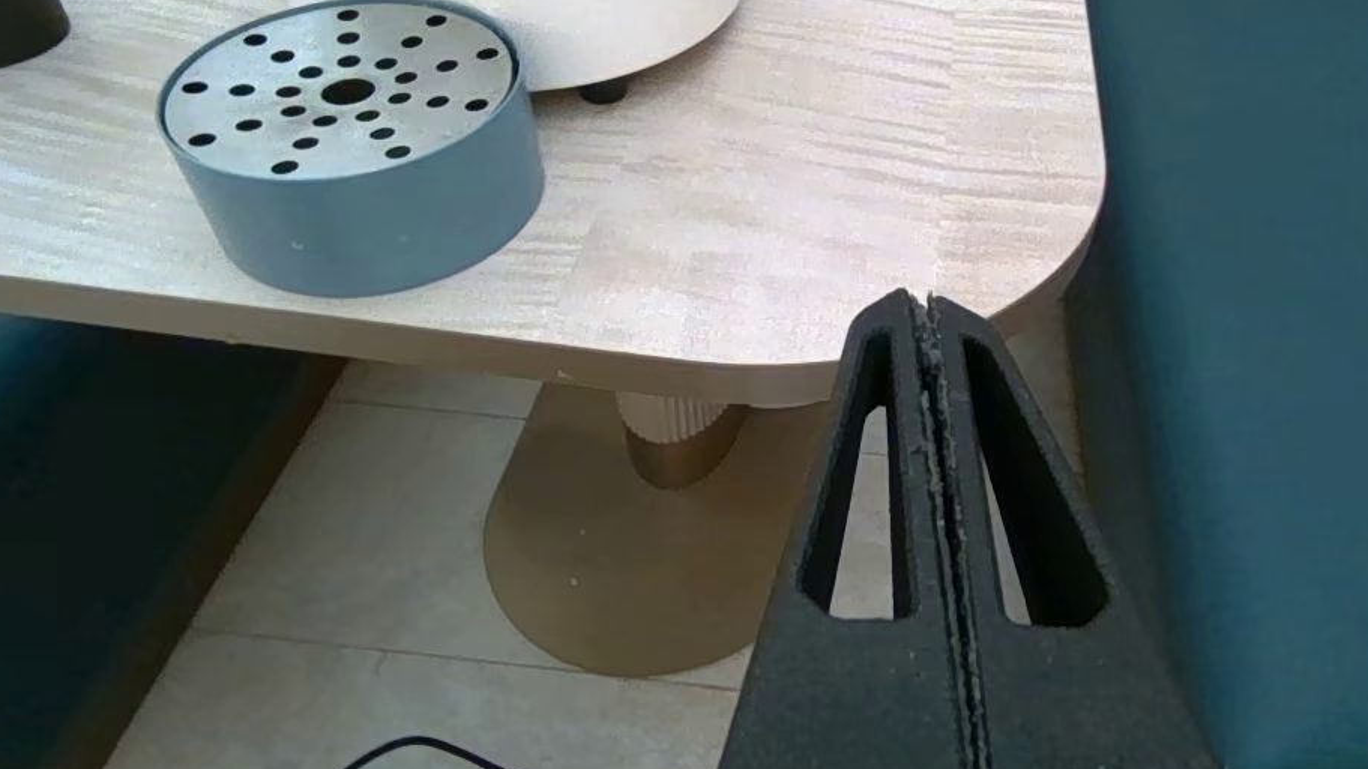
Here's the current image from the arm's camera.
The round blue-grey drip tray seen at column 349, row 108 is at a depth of 0.335 m.
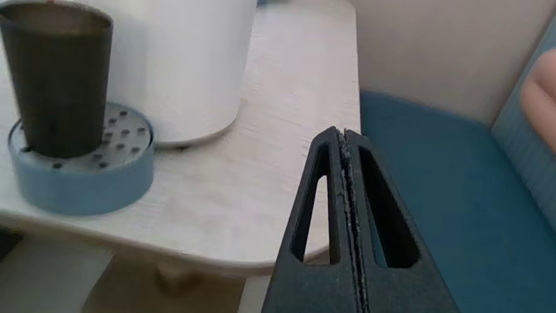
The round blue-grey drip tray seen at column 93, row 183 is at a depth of 0.342 m.
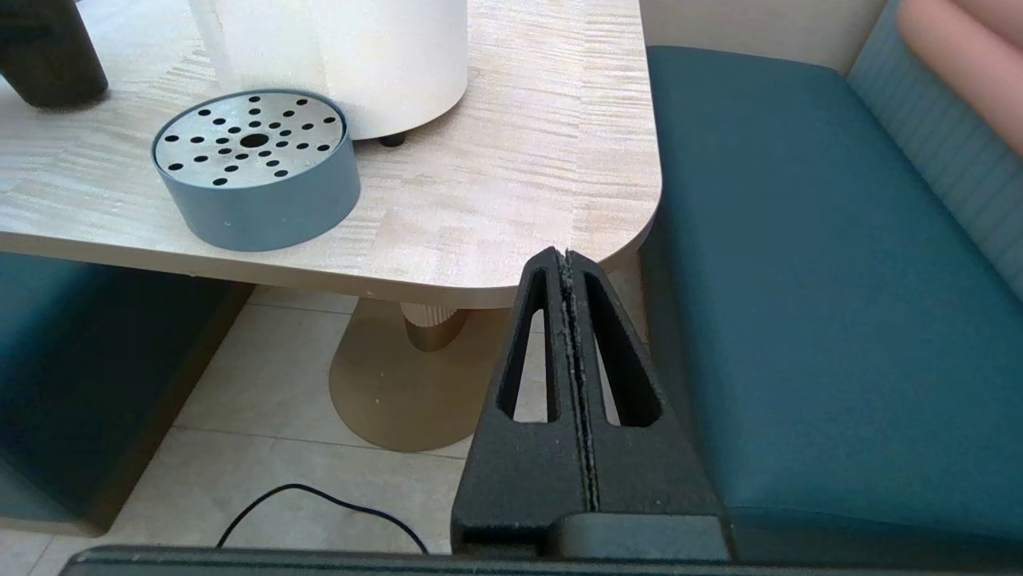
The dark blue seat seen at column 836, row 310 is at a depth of 0.727 m.
